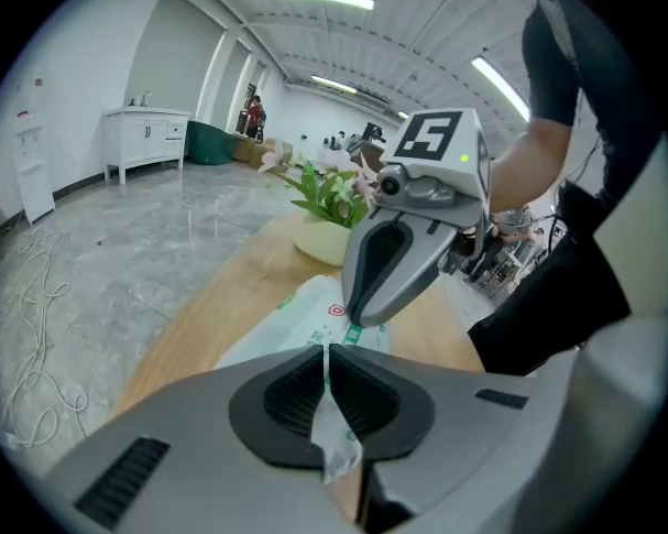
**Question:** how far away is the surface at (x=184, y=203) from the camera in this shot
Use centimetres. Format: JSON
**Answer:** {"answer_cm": 104.9}

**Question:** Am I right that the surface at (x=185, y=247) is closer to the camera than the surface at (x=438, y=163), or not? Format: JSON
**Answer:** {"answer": false}

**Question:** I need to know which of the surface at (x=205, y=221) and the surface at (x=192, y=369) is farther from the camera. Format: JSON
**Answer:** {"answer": "surface at (x=205, y=221)"}

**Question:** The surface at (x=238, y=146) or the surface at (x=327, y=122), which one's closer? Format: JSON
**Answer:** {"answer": "surface at (x=238, y=146)"}

